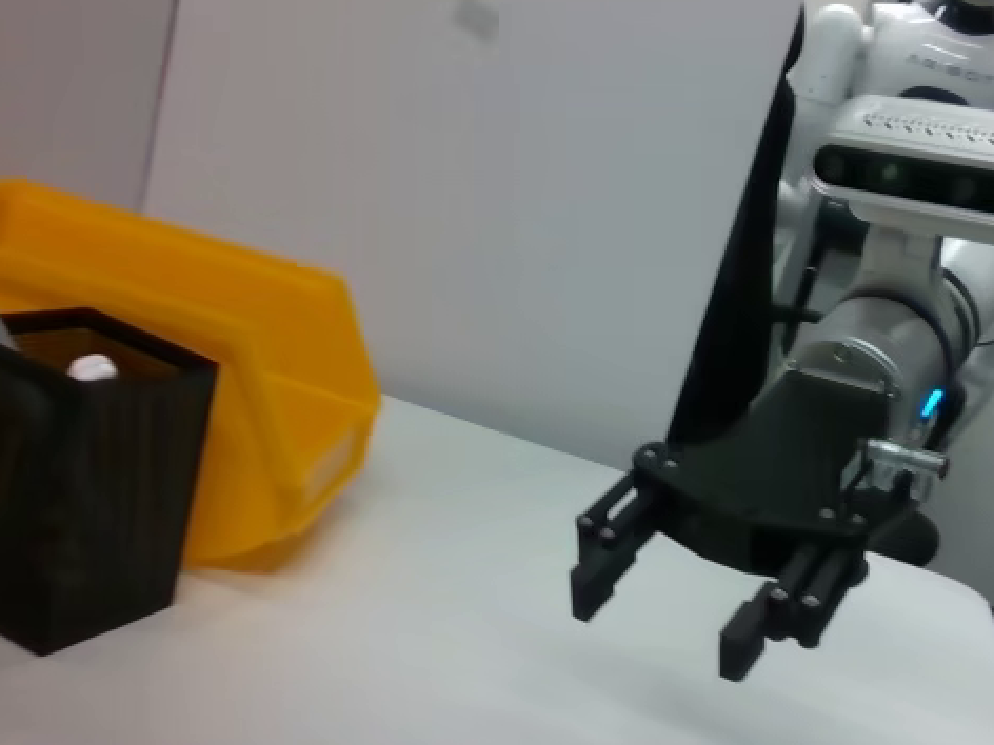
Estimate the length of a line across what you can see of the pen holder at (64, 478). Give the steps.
Physical span ≈ 14.4 cm
Edge pixels: (40, 653), (86, 309)
Span in the image = √((86 − 40)² + (653 − 309)²) = 347 px
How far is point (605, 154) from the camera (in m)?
0.88
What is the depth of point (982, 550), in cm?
297.3
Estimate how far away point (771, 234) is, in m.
2.15
